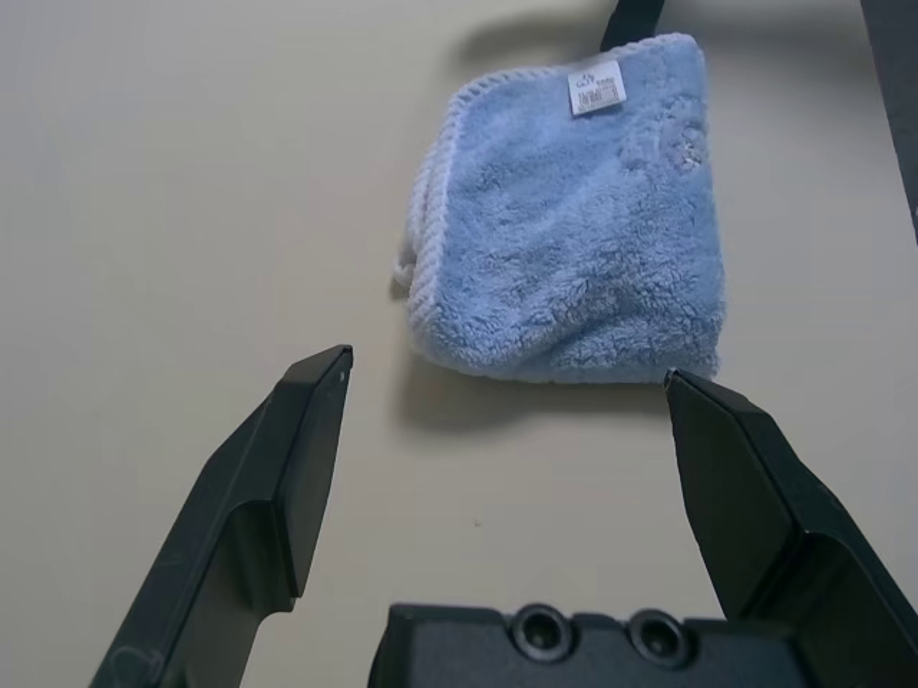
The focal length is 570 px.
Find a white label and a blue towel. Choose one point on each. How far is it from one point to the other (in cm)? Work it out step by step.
White label: pixel (597, 86), depth ~ 27.6 cm
Blue towel: pixel (560, 261), depth ~ 23.7 cm
Gap across the image ~ 9.6 cm
Depth gap = 27.6 - 23.7 = 3.9 cm
Distance = sqrt(gap across the image**2 + depth gap**2) = sqrt(9.6**2 + 3.9**2) = 10.4 cm
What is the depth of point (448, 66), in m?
0.343
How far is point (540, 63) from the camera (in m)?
0.325
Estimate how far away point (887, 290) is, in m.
0.222
